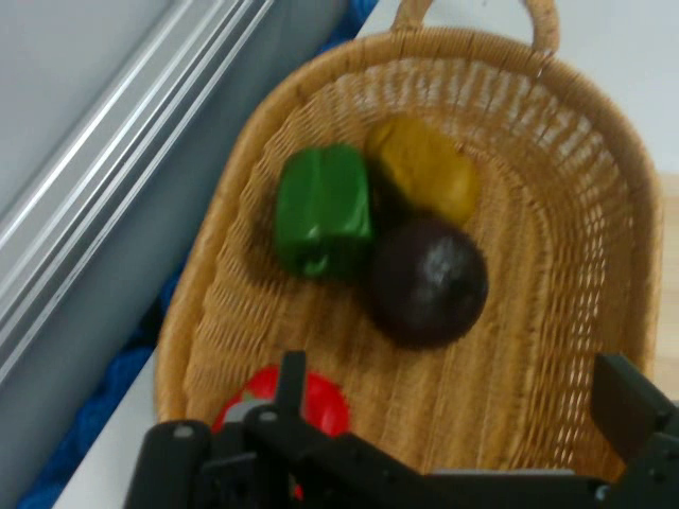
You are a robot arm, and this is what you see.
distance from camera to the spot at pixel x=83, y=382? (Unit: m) 0.623
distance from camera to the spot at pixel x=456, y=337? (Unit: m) 0.380
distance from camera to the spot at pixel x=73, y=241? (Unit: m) 0.490
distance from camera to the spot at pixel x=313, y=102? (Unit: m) 0.451
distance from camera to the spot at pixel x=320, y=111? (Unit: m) 0.460
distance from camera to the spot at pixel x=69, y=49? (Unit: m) 0.499
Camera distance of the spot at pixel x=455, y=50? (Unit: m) 0.448
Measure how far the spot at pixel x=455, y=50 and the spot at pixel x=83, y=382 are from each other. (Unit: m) 0.456
